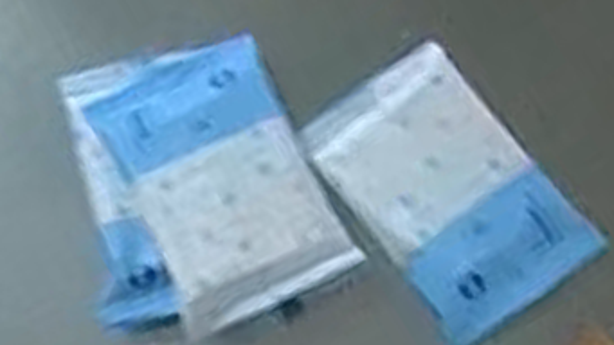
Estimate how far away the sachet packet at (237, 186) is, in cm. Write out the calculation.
Edges: (151, 60), (280, 307)
Physical size ~ 13.3 cm
Size in pixels = sqrt((280 - 151)**2 + (307 - 60)**2) = 279 px
Focal length ~ 1420 px
Distance from the camera = focal length * physical size / size in pixels = 1420 * 13.3 / 279 = 67.7 cm
